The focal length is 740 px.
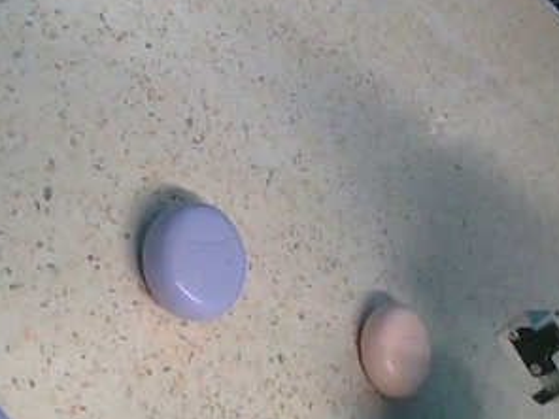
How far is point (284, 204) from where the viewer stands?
1.241 ft

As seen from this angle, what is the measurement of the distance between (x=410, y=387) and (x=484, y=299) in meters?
0.142

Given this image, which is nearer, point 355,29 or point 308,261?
point 308,261

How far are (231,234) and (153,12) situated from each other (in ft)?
0.368

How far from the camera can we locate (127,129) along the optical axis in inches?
12.33

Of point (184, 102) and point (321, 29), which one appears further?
point (321, 29)

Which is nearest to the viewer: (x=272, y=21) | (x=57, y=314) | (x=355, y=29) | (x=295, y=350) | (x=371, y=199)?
(x=57, y=314)

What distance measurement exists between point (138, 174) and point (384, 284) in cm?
17.7

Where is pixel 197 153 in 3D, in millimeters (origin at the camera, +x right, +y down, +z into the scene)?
(-38, -26, 340)

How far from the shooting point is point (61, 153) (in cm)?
28.7

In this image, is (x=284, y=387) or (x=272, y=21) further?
(x=272, y=21)

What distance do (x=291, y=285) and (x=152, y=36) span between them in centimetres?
13.8

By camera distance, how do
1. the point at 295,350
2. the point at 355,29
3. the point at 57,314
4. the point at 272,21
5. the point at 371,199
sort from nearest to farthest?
the point at 57,314
the point at 295,350
the point at 272,21
the point at 371,199
the point at 355,29

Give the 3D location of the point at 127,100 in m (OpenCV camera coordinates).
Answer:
(-0.065, -0.047, 0.316)

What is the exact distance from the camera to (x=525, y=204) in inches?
23.88

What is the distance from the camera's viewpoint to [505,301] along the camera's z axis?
53.6 cm

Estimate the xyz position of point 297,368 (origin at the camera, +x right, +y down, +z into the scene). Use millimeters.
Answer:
(9, 76, 358)

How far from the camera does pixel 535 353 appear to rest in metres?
0.352

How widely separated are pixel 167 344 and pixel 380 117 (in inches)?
8.95

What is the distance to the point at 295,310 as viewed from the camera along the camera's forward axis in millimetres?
366

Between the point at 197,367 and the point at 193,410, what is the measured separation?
0.017 m

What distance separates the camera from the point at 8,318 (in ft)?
0.842

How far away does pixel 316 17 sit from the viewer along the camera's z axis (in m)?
0.440
